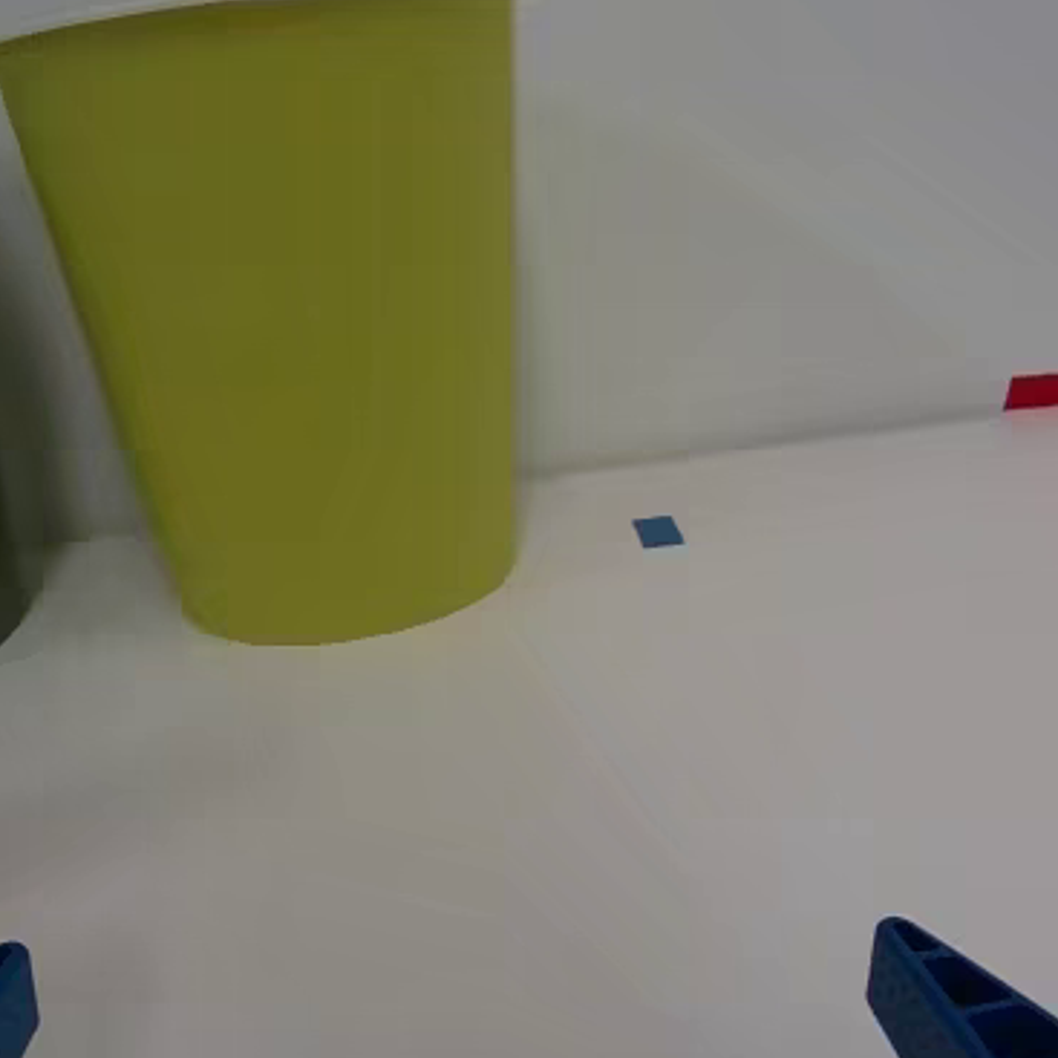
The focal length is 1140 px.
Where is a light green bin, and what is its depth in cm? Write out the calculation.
Position in the image: (289, 307)
Opposite edges: (244, 1), (324, 642)
Span in pixels = √((324 - 244)² + (642 - 1)²) = 646 px
Physical span ≈ 22.7 cm
Depth = focal length × physical span / span in pixels = 1140 × 22.7 / 646 = 40.1 cm
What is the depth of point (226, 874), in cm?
32.8
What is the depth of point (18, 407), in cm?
57.5
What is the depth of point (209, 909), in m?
0.32
